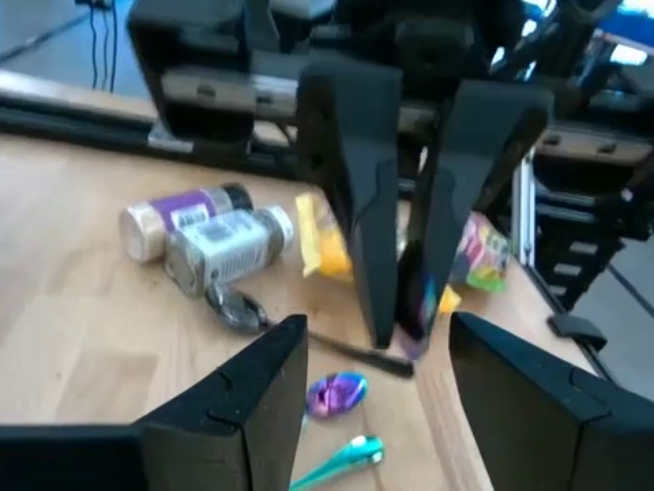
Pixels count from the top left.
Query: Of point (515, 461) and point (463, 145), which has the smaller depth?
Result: Point (515, 461) is the nearer one.
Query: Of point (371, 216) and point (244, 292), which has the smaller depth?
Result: Point (371, 216) is the nearer one.
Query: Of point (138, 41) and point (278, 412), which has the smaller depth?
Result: Point (278, 412) is the nearer one.
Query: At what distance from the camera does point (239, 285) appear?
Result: The depth is 372 mm.
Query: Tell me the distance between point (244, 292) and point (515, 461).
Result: Around 310 mm, point to point.
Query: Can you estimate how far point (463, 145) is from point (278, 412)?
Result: It comes to 92 mm.
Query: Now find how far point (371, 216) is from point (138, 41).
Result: Estimated: 89 mm.
